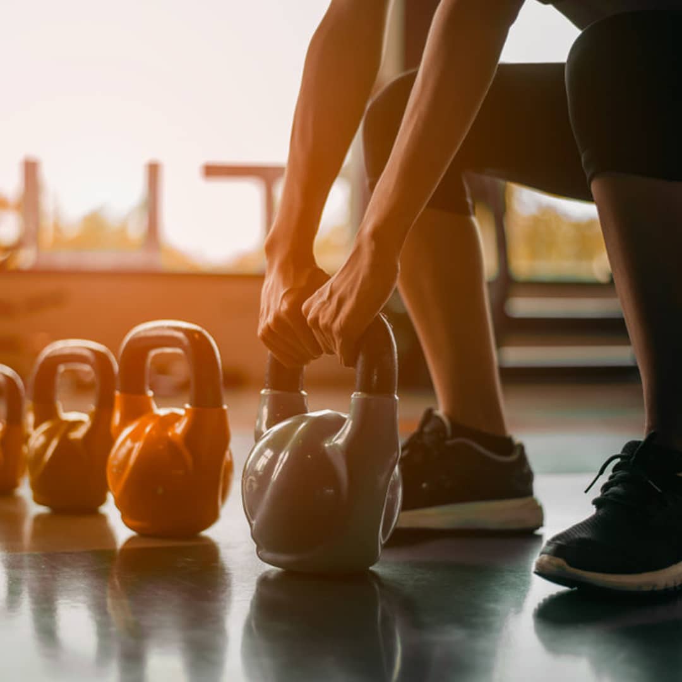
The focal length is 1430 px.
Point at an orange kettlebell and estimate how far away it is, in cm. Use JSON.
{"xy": [170, 441], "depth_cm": 156.9}
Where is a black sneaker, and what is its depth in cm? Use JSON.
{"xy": [465, 480], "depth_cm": 163.6}
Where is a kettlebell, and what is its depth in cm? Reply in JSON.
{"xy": [327, 467], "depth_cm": 136.7}
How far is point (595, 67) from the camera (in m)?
1.399
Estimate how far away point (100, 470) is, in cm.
173.0
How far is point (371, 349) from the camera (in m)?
1.372
